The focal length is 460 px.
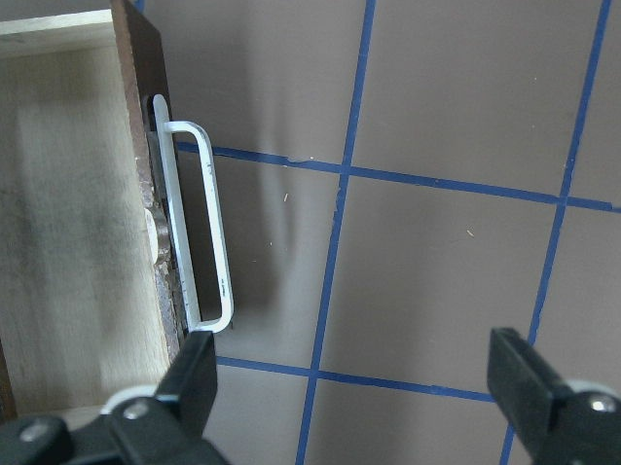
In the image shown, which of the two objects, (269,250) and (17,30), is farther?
(269,250)

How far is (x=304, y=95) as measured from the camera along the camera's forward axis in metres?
0.48

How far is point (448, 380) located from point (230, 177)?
0.34 m

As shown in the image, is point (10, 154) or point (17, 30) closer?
point (17, 30)

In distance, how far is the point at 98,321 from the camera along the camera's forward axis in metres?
0.40

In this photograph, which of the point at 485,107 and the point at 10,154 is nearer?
the point at 10,154

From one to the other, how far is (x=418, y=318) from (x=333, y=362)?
0.11 meters

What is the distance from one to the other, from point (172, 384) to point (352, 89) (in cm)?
41.6

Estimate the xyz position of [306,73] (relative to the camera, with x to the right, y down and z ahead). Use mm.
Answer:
(-5, -166, 475)

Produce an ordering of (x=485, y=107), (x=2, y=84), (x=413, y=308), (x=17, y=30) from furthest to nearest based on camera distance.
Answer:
1. (x=413, y=308)
2. (x=485, y=107)
3. (x=2, y=84)
4. (x=17, y=30)

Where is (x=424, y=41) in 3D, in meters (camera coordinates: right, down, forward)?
(0.118, -0.197, 0.466)

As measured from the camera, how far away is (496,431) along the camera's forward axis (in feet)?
1.73

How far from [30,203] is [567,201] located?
1.707ft

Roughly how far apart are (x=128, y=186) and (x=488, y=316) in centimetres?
39.5

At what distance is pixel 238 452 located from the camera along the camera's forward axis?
21.35 inches

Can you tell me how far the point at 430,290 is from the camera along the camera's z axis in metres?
0.51

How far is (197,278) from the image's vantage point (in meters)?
0.51

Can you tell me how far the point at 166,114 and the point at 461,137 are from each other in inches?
11.83

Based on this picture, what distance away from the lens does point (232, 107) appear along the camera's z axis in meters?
0.48

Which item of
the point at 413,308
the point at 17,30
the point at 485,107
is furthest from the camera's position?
the point at 413,308

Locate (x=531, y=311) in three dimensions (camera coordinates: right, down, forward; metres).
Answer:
(0.248, 0.089, 0.505)

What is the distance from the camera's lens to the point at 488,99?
1.550ft

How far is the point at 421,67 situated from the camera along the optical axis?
0.47 m
